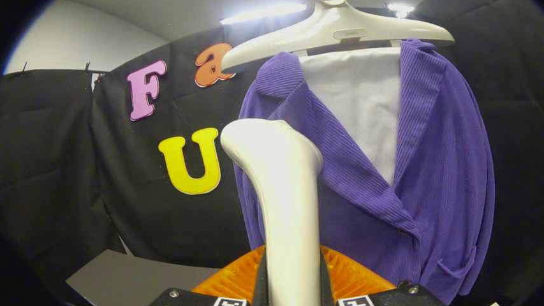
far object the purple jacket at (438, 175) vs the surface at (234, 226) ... the surface at (234, 226)
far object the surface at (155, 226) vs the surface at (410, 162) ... the surface at (155, 226)
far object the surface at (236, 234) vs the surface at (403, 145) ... the surface at (236, 234)
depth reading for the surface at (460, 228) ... 0.179 m
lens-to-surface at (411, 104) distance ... 0.194 m
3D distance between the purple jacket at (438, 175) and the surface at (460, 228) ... 0.106 m
